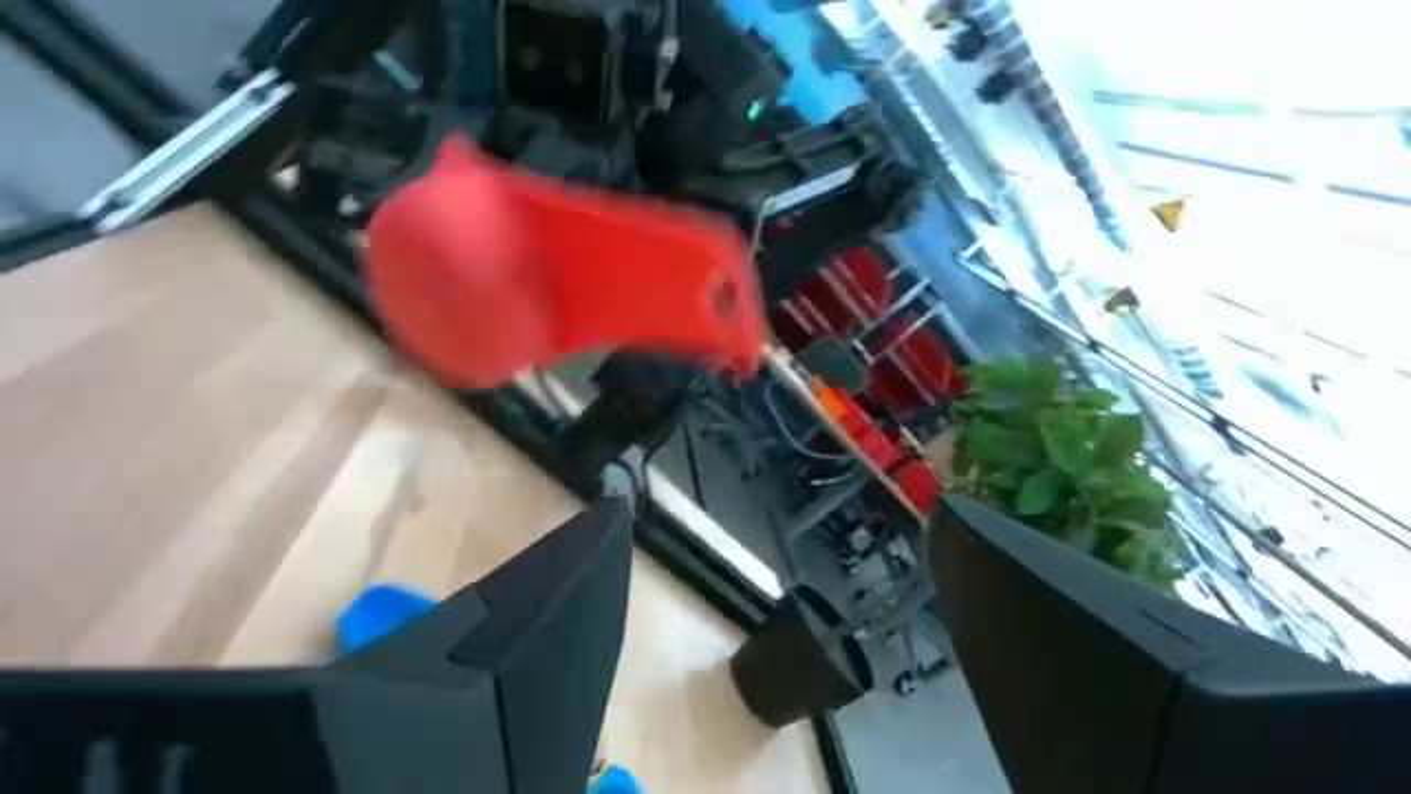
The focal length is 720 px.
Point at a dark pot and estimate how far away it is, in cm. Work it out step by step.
Position in the image: (801, 669)
Endpoints: (767, 619), (825, 710)
Apparent size = √((825 − 767)² + (710 − 619)²) = 108 px
Real size ≈ 9.2 cm
Depth = focal length × real size ÷ apparent size = 720 × 9.2 ÷ 108 = 61.3 cm
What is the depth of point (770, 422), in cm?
401.9
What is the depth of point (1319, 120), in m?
2.83
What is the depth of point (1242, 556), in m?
4.60
